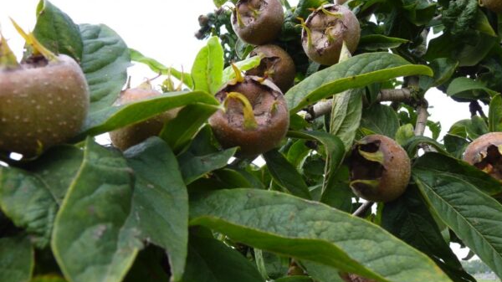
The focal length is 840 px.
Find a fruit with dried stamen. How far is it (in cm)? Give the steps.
Location: (250, 115)
Edges: (247, 156), (253, 76)
Size in pixels = sqrt((253 - 247)^2 + (156 - 76)^2) = 80 px
True size ≈ 4.3 cm
Depth = focal length * true size / size in pixels = 840 * 4.3 / 80 = 45.1 cm
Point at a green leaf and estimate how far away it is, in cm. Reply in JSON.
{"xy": [315, 237], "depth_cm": 35.7}
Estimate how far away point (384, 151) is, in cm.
55.6
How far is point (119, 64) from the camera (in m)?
0.462
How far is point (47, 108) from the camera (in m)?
0.362
